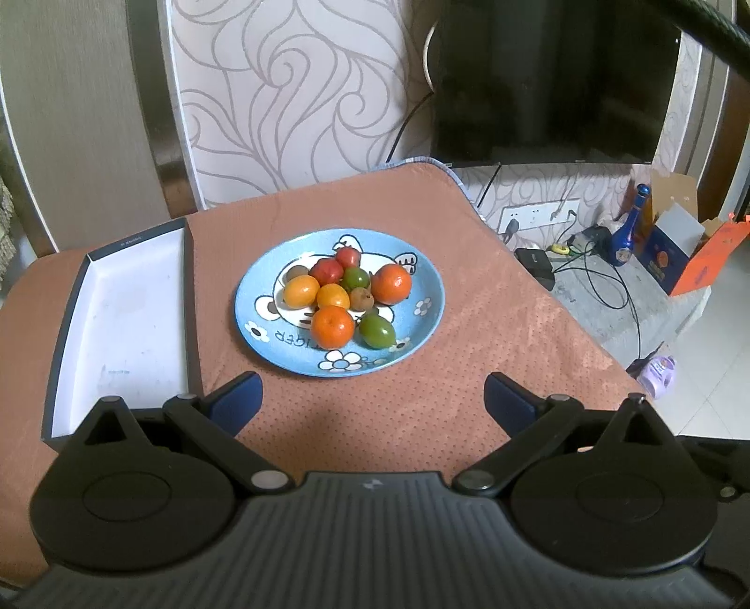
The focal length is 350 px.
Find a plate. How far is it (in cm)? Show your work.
Pixel: (424, 328)
Edges: (235, 320), (443, 285)
Size in pixels = sqrt((443 - 235)^2 + (320 - 285)^2) = 211 px
Actual size: about 20.1 cm
Depth = focal length * actual size / size in pixels = 350 * 20.1 / 211 = 33.3 cm
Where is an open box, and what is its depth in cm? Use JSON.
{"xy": [122, 309], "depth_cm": 35.1}
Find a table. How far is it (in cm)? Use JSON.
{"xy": [492, 328], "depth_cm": 34.0}
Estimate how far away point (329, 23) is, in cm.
47.4
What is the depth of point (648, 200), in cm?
92.7
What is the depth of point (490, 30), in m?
0.481
